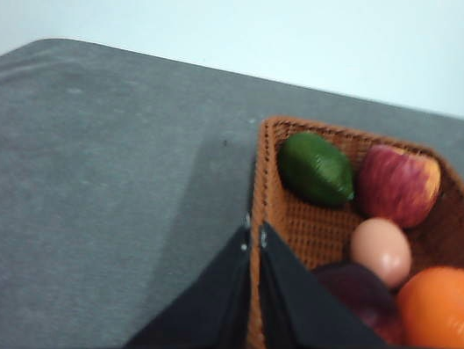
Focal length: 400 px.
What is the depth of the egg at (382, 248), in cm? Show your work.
Physical size ≈ 4.8 cm
Edge pixels: (355, 229), (409, 268)
Size in the image = √((409 − 355)² + (268 − 229)²) = 67 px
Depth = focal length × physical size / size in the image = 400 × 4.8 / 67 = 28.7 cm
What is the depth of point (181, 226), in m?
0.34
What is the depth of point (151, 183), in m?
0.38
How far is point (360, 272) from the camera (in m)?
0.23
